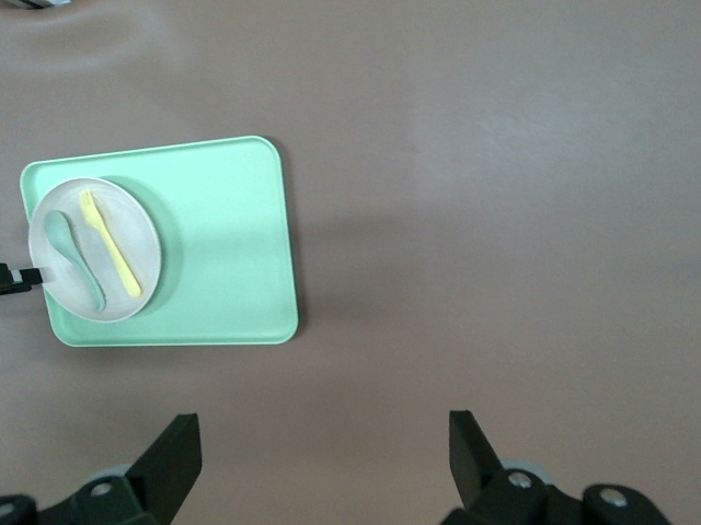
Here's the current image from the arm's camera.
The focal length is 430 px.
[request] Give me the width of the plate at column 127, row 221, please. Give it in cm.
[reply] 18.2
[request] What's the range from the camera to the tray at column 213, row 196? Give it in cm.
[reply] 54.1
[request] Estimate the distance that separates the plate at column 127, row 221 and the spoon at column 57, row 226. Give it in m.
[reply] 0.089
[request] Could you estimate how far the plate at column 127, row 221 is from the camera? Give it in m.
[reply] 0.568
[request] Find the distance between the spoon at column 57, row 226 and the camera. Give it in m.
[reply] 0.556
